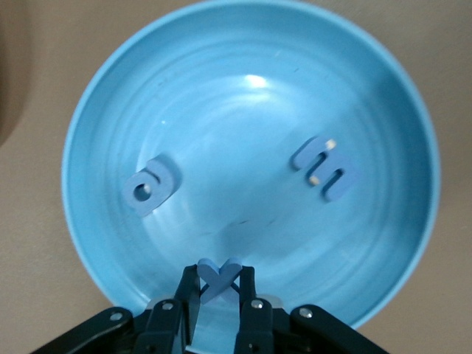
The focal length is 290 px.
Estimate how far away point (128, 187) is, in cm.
16.7
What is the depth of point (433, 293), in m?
0.191
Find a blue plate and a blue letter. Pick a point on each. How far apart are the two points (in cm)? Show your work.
Blue plate: at (110, 110), depth ≈ 15.5 cm
Blue letter: at (218, 276), depth ≈ 15.4 cm
Gap in the image plane ≈ 10.7 cm
Depth gap = 15.5 - 15.4 = 0.1 cm
Straight-line distance = √(gap in the image plane² + depth gap²) = √(10.7² + 0.1²) = 10.7 cm
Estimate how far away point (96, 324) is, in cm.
10.4
